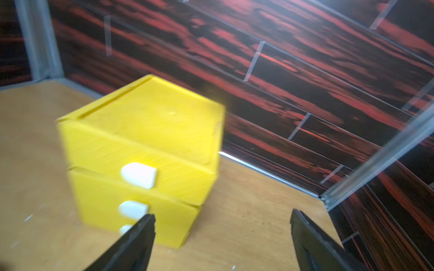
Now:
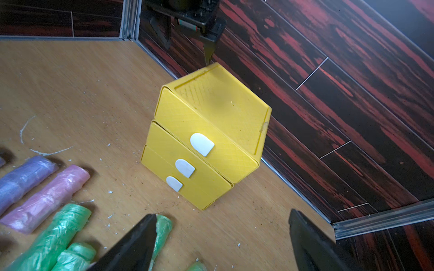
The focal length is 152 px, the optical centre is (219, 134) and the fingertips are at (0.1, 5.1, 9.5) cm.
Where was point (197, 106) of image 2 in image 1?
[120, 130]
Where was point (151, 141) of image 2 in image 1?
[82, 193]
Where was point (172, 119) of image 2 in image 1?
[90, 157]
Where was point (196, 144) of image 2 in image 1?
[133, 177]
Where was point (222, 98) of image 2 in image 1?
[159, 111]
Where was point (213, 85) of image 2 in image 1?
[146, 100]
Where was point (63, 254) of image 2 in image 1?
out of view
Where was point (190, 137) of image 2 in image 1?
[122, 172]
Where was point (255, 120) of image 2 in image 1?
[206, 124]
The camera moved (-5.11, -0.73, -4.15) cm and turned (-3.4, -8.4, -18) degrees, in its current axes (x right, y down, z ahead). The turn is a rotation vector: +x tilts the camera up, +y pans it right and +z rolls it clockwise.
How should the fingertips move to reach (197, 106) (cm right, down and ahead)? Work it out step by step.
In image 1: (120, 130)
Lens distortion: small
Corrected for the turn = (120, 130) rotated by (3.4, 8.4, 18) degrees = (155, 97)
Disparity in x = 155 - 197 = -42 px
Pixels from centre = 155 - 219 = -64 px
Depth = (focal length × move right - pixels from centre × move ahead) / disparity = (152 × (-5.11) - (-64) × (-4.15)) / (-42) = (-776.72 - 265.6) / (-42) = -1042.32 / (-42) = 24.8 cm
Right of the camera ≈ -3.6 cm
Down from the camera ≈ -4.3 cm
Offset = (right, down, depth) - fingertips = (-3.6, -4.3, 24.8) - (0.1, 5.1, 9.5) = (-3.7, -9.4, 15.3) cm
Between the fingers? no
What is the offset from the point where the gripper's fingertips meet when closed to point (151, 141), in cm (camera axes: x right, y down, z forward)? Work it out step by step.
In image 1: (82, 193)
Lens distortion: small
Corrected for the turn = (82, 193) rotated by (3.4, 8.4, 18) degrees = (111, 141)
Disparity in x = 111 - 151 = -40 px
Pixels from centre = 111 - 219 = -108 px
Depth = (focal length × move right - pixels from centre × move ahead) / disparity = (152 × (-5.11) - (-108) × (-4.15)) / (-40) = (-776.72 - 448.2) / (-40) = -1224.92 / (-40) = 30.6 cm
Right of the camera = (x - centre x) × depth / focal length = (151 - 219) × 30.6 / 152 = -13.7 cm
Down from the camera = (y - centre y) × depth / focal length = (141 - 134) × 30.6 / 152 = 1.4 cm
Offset = (right, down, depth) - fingertips = (-13.7, 1.4, 30.6) - (0.1, 5.1, 9.5) = (-13.8, -3.7, 21.1) cm
Between the fingers? no
